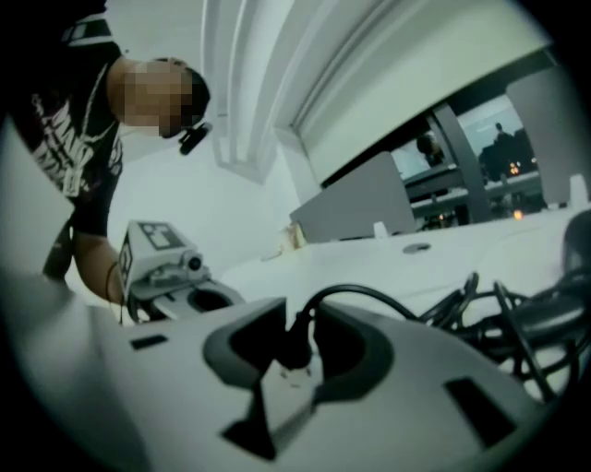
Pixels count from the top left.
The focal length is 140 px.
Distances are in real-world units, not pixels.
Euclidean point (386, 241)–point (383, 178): 8 inches
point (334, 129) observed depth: 30 inches
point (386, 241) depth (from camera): 15 inches
